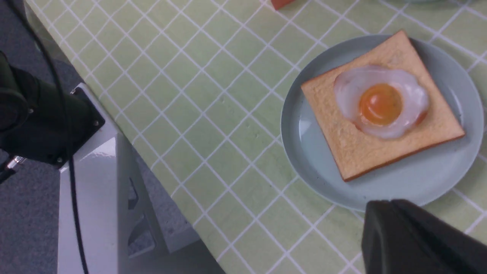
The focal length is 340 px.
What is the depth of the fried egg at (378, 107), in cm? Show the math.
Actual size ≈ 6.5 cm
Edges: (374, 135), (386, 68)
Size in the image = √((386 - 374)² + (135 - 68)²) = 68 px
Depth = focal length · actual size / size in the image = 340 · 6.5 / 68 = 32.5 cm
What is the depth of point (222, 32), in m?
0.461
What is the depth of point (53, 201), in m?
1.356
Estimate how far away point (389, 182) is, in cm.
33.9
